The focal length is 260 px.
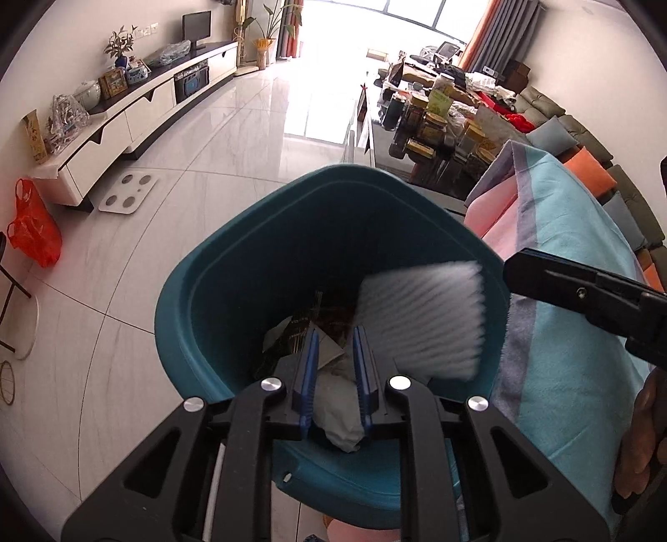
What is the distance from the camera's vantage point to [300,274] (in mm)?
212

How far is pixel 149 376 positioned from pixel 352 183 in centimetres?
77.5

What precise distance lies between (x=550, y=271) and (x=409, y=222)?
124mm

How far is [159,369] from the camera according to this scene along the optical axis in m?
0.578

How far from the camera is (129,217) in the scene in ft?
2.697

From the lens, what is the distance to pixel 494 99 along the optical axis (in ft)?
5.794

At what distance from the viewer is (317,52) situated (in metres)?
2.851

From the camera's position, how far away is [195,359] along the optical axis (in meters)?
0.085

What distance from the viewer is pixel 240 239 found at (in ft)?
0.441

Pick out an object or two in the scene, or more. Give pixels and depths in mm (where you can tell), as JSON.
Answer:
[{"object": "low table", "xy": [387, 158], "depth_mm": 700}, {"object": "crumpled white paper", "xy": [338, 413], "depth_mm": 195}, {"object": "teal bin", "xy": [188, 292], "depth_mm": 106}, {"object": "white pleated paper", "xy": [421, 321]}]

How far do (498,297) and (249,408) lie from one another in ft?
0.610

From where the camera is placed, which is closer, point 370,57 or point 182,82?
point 182,82

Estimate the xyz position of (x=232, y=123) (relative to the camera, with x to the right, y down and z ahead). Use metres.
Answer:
(-0.657, -0.922, 1.340)

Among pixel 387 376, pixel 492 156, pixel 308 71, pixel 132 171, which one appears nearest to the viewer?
pixel 387 376

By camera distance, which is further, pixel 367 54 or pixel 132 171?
pixel 367 54

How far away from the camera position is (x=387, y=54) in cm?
296.7

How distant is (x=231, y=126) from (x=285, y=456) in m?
1.697

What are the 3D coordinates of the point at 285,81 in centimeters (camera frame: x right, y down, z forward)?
(-48.4, -177.4, 191.6)
